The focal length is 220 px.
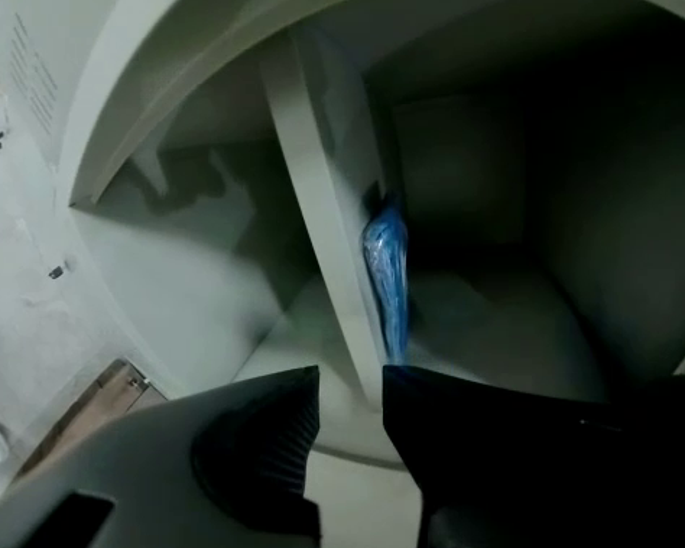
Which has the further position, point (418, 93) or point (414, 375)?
point (418, 93)

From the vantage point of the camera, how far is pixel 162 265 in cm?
19.5

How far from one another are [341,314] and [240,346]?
225 millimetres

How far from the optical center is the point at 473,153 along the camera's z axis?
310mm

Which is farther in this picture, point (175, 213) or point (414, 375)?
point (175, 213)

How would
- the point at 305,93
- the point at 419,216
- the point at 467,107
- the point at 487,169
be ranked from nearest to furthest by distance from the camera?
the point at 305,93 < the point at 467,107 < the point at 487,169 < the point at 419,216

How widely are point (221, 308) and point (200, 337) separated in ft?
0.154

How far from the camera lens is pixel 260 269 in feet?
1.088

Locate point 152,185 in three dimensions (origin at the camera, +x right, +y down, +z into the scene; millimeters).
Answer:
(-198, -90, 177)

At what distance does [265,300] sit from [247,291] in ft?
0.127

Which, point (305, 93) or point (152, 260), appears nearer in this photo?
point (305, 93)

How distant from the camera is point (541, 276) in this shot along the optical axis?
0.894ft

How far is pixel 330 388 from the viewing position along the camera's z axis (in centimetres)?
23.4

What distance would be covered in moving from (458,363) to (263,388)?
0.721 ft

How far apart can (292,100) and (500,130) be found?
0.380 metres

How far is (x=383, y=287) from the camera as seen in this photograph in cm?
13.7

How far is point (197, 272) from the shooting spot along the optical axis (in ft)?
0.767

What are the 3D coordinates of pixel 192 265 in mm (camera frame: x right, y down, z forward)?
(-175, -9, 228)

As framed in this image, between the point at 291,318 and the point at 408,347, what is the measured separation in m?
0.198

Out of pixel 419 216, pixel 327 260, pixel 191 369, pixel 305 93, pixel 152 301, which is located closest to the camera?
pixel 305 93

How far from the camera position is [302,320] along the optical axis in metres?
0.350

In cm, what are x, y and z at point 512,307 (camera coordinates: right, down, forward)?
(23.0, 4.7, 25.0)

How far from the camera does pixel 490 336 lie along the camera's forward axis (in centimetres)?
22.9
